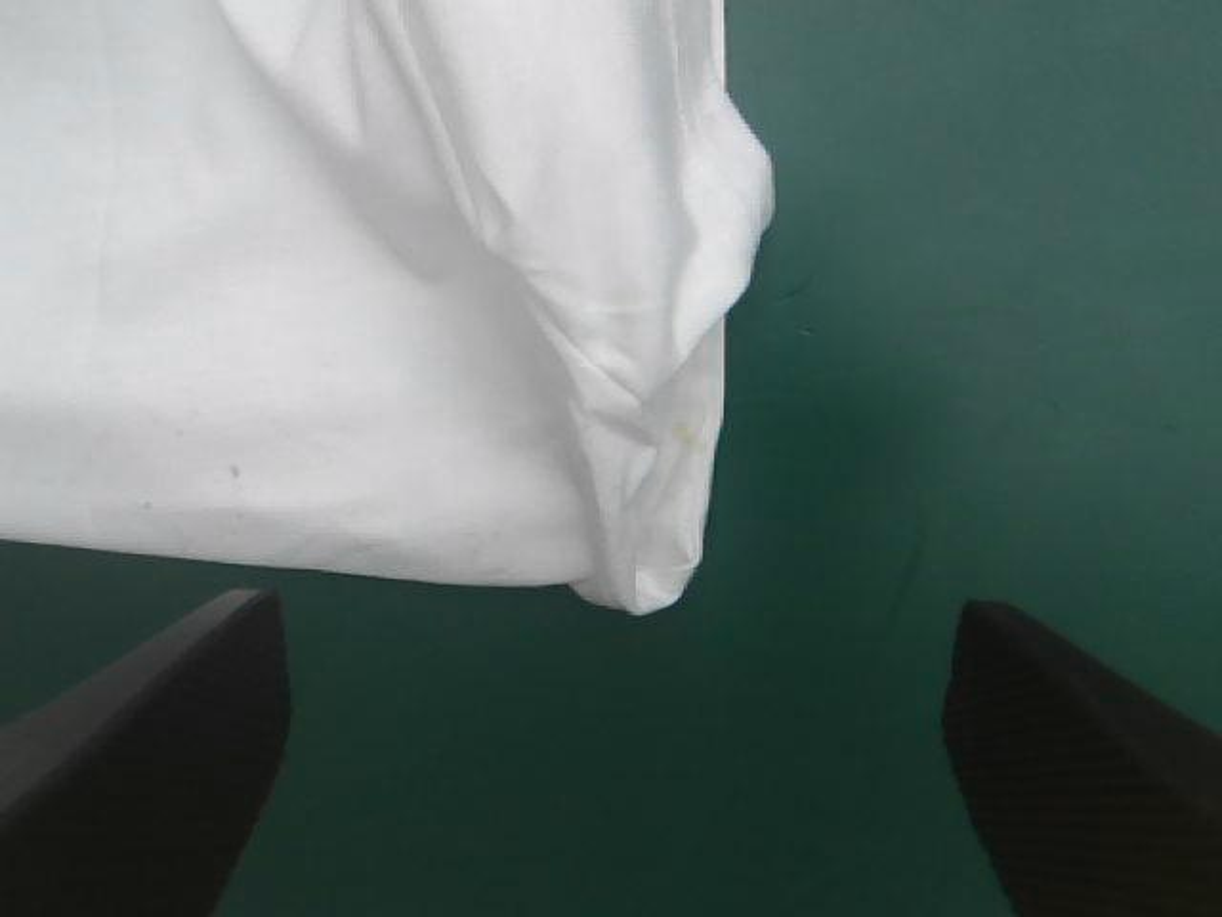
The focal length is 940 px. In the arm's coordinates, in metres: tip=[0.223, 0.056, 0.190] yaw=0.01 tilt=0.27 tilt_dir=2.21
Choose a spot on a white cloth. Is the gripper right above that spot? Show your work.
White cloth: at (371, 277)
Where the gripper would land: (683, 493)
Gap right in the image ≈ -0.079 m
Gap up in the image ≈ 0.048 m
Image right, in the arm's axes = (cos(yaw), sin(yaw)) = (cos(0.01), sin(0.01)) = (1.000, 0.010)
Image up, in the arm's axes = (-sin(yaw), cos(yaw)) = (-0.010, 1.000)
Move = gap right · image right + gap up · image up = -0.079 · (1.000, 0.010) + 0.048 · (-0.010, 1.000) = (-0.079, 0.047) m
Goal = tip + move = (0.223, 0.056) + (-0.079, 0.047) = (0.144, 0.103) m
Distance to move = √((-0.079)² + 0.047²) = 0.092 m
Lined up (within 0.02 m)? 0.092 ≥ 0.02, so no
